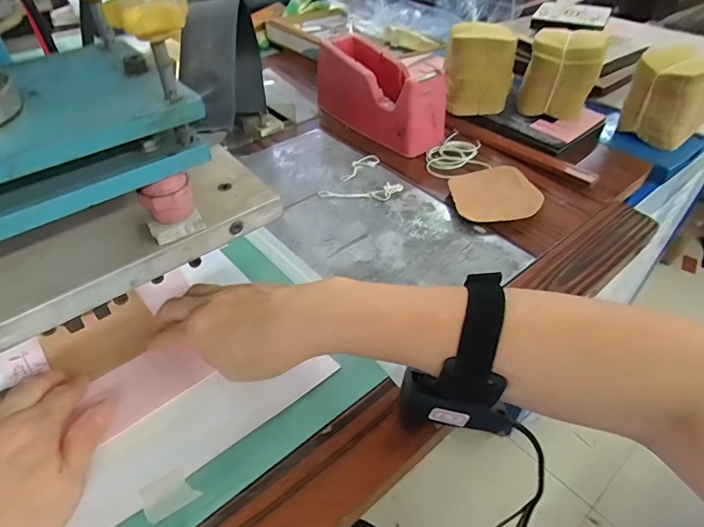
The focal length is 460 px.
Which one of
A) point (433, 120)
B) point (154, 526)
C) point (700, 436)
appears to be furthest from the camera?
point (433, 120)

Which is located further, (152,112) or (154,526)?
(154,526)

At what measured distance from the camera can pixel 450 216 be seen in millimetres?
488

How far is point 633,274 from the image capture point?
108.0 cm

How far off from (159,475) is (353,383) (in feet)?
0.462

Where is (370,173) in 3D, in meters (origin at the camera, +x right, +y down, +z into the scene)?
(0.022, -0.108, 0.547)

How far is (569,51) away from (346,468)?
0.513 metres

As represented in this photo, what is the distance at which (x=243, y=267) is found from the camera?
0.437m

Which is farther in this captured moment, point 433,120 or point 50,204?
point 433,120

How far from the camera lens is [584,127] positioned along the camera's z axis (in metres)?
0.587

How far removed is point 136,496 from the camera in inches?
11.11

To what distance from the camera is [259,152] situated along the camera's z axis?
0.590 metres

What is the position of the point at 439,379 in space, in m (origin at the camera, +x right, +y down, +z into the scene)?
(0.052, 0.070, 0.274)

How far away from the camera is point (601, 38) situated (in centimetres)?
51.1

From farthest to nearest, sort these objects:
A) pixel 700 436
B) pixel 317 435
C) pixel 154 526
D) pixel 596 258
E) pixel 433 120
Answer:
pixel 433 120
pixel 596 258
pixel 317 435
pixel 154 526
pixel 700 436

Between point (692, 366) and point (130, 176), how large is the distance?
30.8cm

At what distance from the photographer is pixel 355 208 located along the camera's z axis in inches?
19.66

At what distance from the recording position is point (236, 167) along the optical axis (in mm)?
363

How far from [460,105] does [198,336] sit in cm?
46.6

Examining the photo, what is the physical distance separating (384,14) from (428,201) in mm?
479

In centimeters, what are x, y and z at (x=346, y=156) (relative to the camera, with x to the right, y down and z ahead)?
(-0.7, -13.4, 57.2)

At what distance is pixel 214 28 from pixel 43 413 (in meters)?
0.387

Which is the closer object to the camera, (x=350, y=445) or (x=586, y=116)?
(x=350, y=445)
